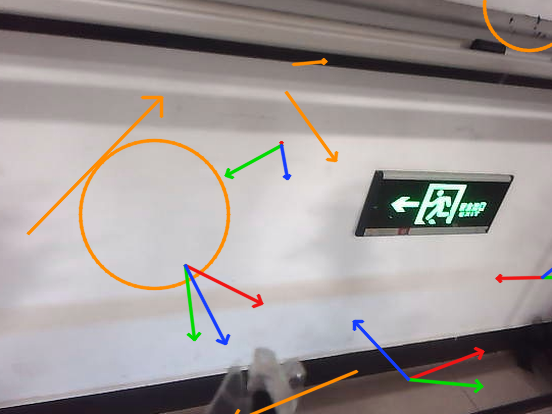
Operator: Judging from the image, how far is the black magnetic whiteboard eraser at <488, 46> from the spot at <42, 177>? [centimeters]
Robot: Approximately 64.5 cm
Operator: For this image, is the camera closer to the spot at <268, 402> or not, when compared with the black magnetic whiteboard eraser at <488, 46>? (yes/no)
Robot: Yes
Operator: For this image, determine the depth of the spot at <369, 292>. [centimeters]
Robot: Approximately 116.5 cm
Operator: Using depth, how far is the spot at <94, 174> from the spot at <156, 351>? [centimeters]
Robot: Approximately 46.8 cm
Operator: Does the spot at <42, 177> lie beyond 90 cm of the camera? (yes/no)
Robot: No
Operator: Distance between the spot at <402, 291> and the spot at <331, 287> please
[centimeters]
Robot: Approximately 22.4 cm
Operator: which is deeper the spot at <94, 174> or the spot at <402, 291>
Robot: The spot at <402, 291>
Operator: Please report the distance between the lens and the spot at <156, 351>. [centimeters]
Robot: Approximately 104.0 cm
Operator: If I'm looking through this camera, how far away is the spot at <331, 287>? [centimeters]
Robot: Approximately 110.7 cm
